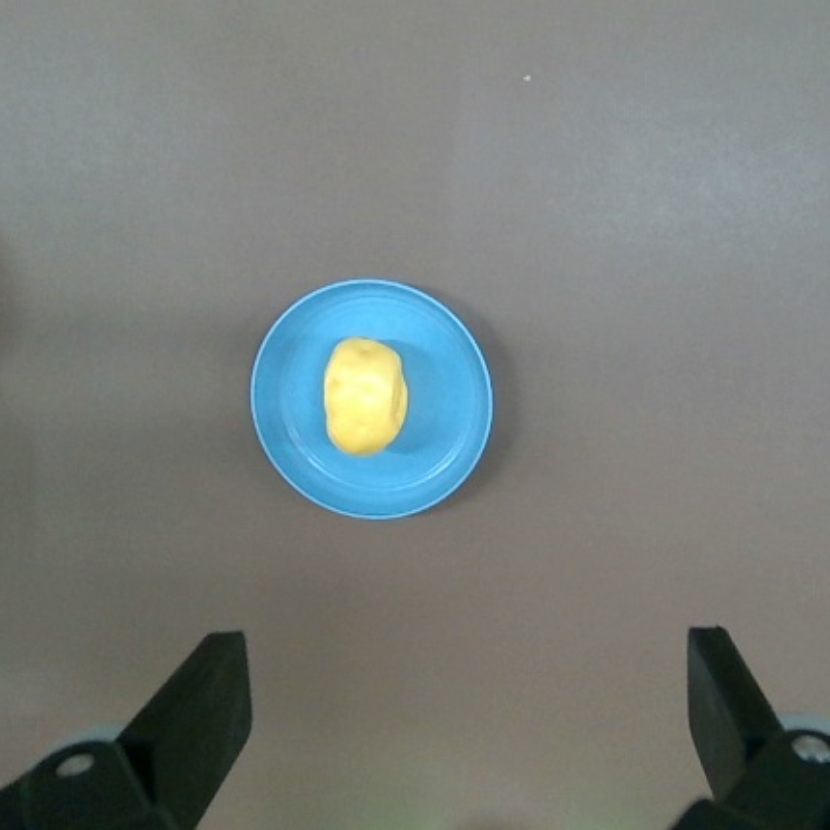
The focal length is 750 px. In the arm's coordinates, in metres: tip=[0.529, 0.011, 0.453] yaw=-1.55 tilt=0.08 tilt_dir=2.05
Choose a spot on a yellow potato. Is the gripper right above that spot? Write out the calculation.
Yellow potato: at (365, 385)
Where the gripper would land: (540, 357)
Gap right in the picture ~ -0.129 m
Gap up in the picture ~ -0.012 m
Picture right, in the arm's axes = (cos(yaw), sin(yaw)) = (cos(-1.55), sin(-1.55)) = (0.021, -1.000)
Picture up, in the arm's axes = (-sin(yaw), cos(yaw)) = (1.000, 0.021)
Move = gap right * picture right + gap up * picture up = -0.129 * (0.021, -1.000) + (-0.012) * (1.000, 0.021) = (-0.015, 0.129) m
Target = tip + move = (0.529, 0.011) + (-0.015, 0.129) = (0.514, 0.140) m
Length of the move = sqrt((-0.015)**2 + 0.129**2) = 0.130 m
Lined up (within 0.02 m)? 0.130 >= 0.02, so no
